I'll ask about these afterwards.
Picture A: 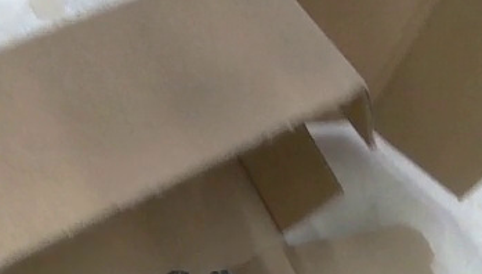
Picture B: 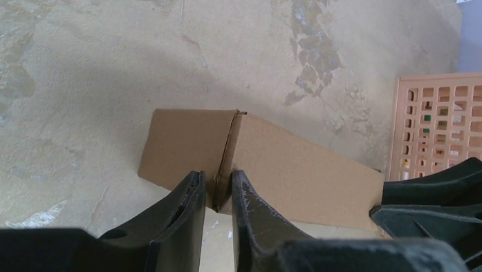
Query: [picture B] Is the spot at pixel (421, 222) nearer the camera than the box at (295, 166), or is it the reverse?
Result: The box at (295, 166).
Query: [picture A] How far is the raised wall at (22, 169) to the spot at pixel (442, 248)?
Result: 6.8 inches.
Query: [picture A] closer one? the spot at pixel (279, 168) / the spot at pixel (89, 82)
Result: The spot at pixel (89, 82).
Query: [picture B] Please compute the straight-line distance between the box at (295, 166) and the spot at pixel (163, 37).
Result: 5.2 inches.
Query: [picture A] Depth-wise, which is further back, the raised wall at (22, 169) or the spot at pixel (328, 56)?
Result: The spot at pixel (328, 56).
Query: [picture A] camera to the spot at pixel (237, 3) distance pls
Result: 5.7 inches.
